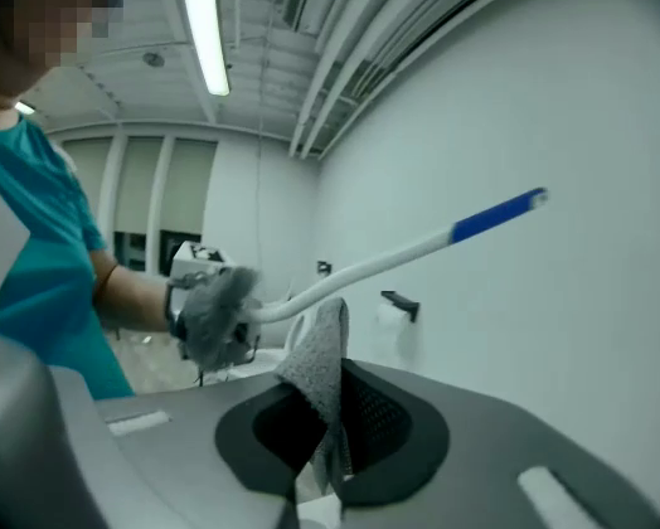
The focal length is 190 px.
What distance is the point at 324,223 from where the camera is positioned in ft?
7.046

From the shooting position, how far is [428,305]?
713mm

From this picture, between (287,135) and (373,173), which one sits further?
(287,135)

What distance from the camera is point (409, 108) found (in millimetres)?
874

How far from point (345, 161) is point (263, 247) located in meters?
1.575

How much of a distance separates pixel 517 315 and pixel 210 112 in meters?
3.101

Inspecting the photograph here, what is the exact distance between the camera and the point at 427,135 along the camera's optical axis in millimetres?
758

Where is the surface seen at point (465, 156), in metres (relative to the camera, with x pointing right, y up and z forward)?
(0.515, 0.420, 0.573)

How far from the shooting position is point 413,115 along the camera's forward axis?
0.844 m

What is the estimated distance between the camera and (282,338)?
203.7 cm

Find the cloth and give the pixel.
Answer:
(319, 365)

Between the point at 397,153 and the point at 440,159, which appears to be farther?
the point at 397,153

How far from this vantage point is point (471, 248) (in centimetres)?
55.3

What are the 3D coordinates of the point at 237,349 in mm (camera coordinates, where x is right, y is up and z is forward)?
(-86, -78, 160)

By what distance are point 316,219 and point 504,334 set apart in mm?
2324

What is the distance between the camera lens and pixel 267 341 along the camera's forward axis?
6.667 ft

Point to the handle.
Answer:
(373, 263)

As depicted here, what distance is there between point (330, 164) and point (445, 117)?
167.8cm

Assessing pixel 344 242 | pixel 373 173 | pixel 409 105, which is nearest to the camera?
pixel 409 105
